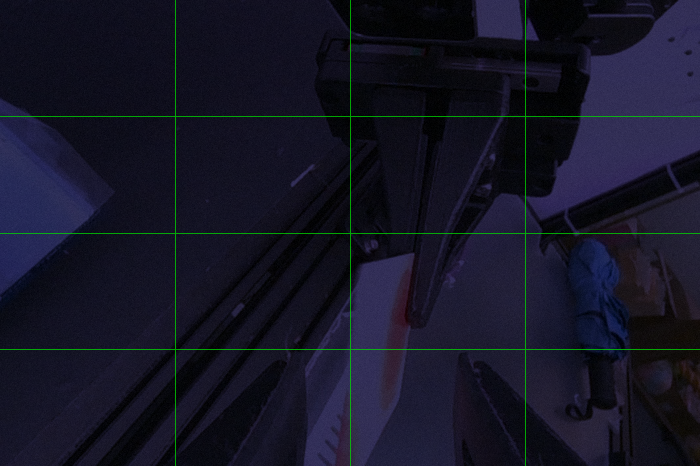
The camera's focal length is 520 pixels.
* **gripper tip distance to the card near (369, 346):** 0.047m
